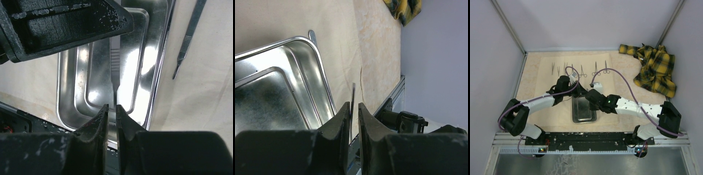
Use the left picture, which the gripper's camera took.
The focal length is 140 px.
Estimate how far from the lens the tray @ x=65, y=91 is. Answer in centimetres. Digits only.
25.6
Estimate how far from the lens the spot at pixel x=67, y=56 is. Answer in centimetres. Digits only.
24.0
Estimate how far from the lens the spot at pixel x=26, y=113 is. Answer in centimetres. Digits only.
33.9
